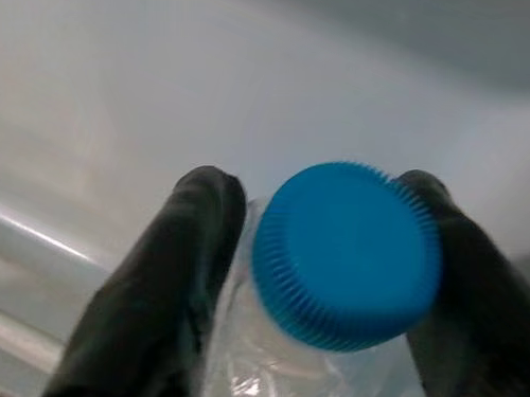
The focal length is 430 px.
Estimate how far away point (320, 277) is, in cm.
6.5
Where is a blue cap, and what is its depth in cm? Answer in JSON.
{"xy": [348, 255], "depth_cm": 6.7}
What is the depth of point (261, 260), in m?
0.070
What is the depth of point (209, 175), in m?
0.092
